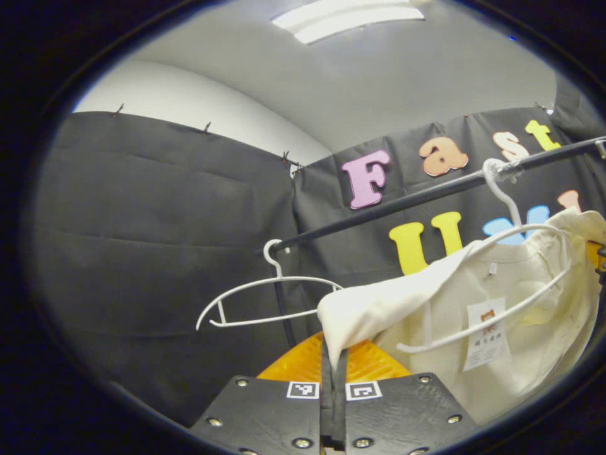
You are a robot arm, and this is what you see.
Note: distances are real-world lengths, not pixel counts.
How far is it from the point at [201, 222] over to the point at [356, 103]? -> The distance is about 228.5 centimetres.
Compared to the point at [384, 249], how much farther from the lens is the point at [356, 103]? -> The point at [356, 103] is farther by 114.7 centimetres.
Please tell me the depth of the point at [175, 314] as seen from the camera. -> 56.5 centimetres from the camera.
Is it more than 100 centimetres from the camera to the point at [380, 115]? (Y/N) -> Y
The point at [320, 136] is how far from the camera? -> 258.3 centimetres.
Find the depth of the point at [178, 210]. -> It's roughly 74.4 centimetres from the lens.
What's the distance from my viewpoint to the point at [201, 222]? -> About 80.3 centimetres.
